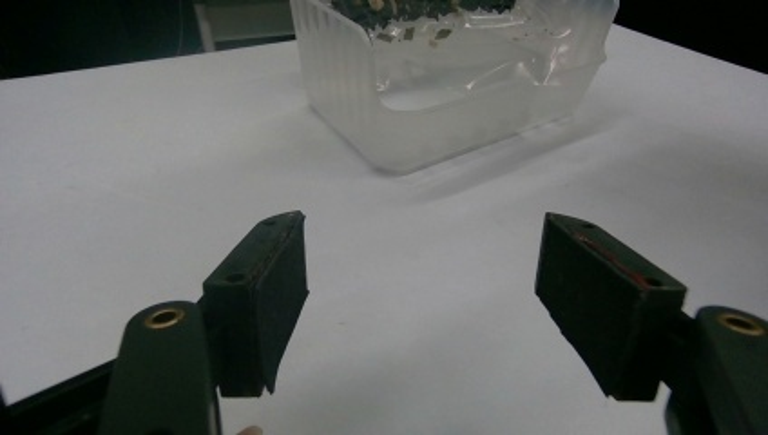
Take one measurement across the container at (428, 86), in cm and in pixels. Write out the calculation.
True size: about 23.2 cm
Edges: (305, 86), (587, 86)
Apparent size = 587 - 305 = 282 px
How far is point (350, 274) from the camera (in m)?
0.209
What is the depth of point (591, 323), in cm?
8.1
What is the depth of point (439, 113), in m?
0.243
